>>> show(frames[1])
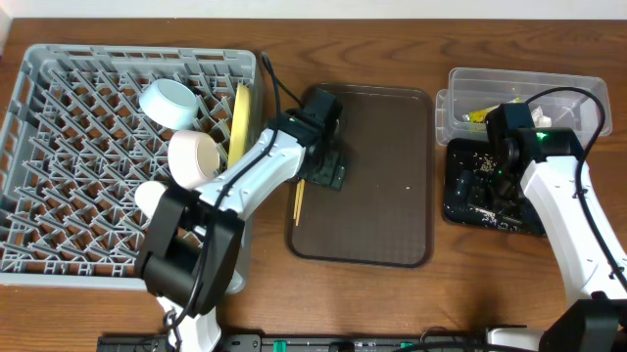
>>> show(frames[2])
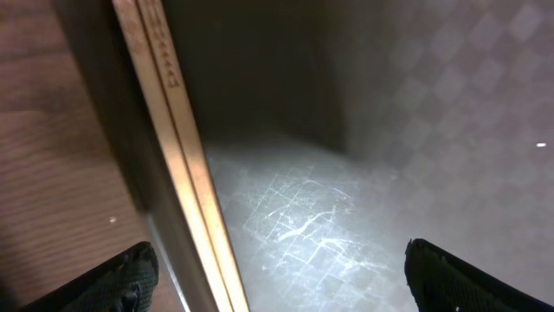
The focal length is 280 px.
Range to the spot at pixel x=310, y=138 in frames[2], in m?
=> 0.126m
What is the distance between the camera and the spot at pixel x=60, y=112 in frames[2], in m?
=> 0.115m
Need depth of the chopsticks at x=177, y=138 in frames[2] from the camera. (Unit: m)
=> 0.119m
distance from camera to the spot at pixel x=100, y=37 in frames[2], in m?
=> 0.108m
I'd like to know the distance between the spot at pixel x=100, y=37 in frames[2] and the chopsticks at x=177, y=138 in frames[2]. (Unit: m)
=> 0.048m
